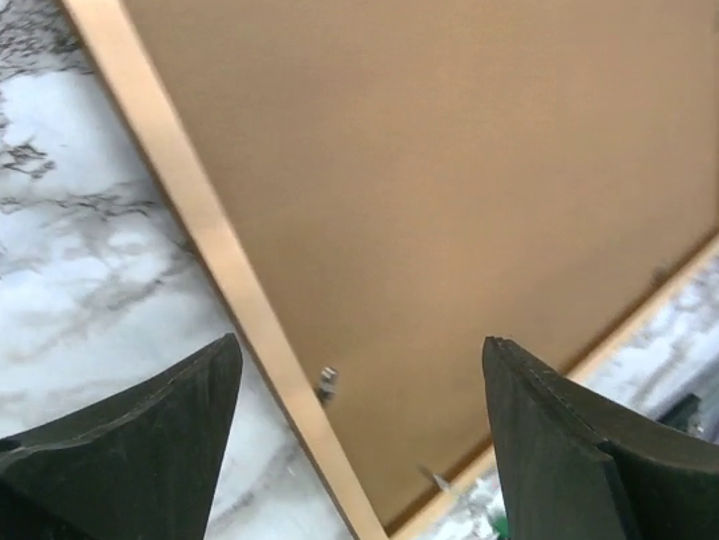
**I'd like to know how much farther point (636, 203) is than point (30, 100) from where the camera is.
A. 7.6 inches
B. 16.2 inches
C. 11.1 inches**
A. 7.6 inches

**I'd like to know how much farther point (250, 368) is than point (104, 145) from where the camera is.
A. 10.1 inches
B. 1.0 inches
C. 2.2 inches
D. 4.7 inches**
C. 2.2 inches

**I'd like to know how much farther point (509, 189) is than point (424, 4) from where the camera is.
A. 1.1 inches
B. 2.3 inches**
B. 2.3 inches

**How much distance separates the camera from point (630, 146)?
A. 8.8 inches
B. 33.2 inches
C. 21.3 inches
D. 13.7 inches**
D. 13.7 inches

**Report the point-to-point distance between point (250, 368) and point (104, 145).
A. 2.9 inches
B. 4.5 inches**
B. 4.5 inches

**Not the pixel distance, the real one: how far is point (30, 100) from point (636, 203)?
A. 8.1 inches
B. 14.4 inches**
B. 14.4 inches

